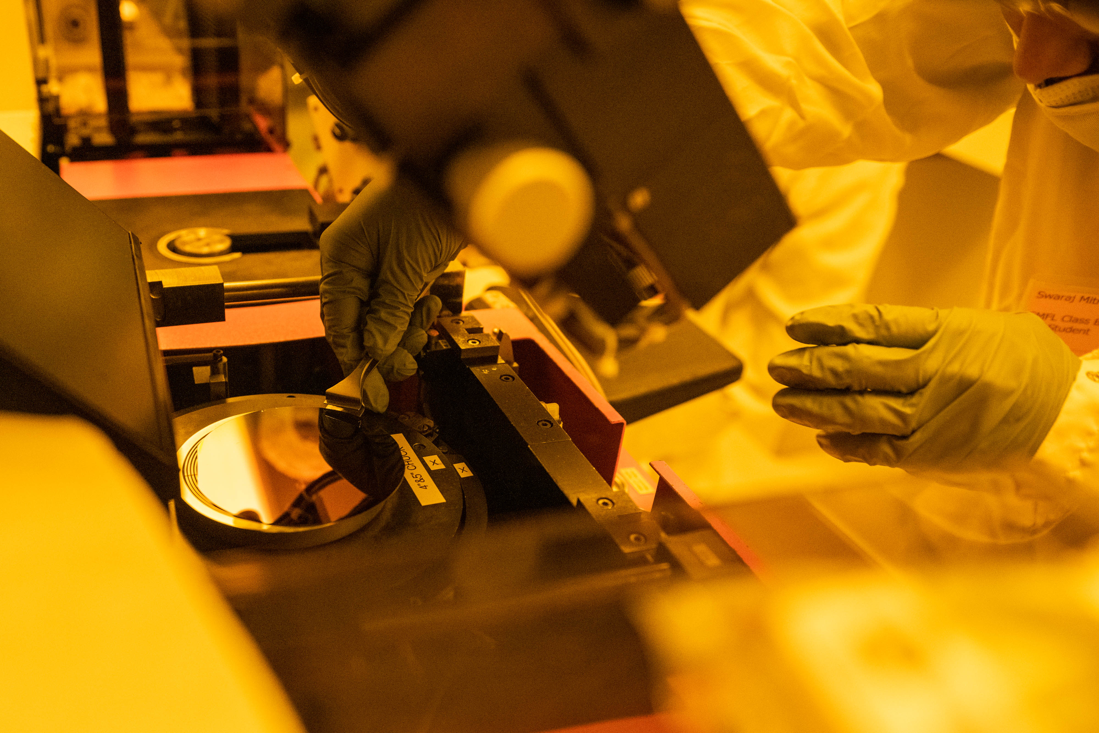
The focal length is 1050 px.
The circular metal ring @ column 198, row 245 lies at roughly 78.2cm from the camera.
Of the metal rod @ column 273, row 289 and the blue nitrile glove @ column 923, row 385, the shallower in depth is the blue nitrile glove.
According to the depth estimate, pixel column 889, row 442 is 60.1cm from the camera.
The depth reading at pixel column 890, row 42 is 74.3cm.
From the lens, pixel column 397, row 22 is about 34.5cm away.
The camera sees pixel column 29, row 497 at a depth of 36.5cm.
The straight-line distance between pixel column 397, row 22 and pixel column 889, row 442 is 38.6cm.
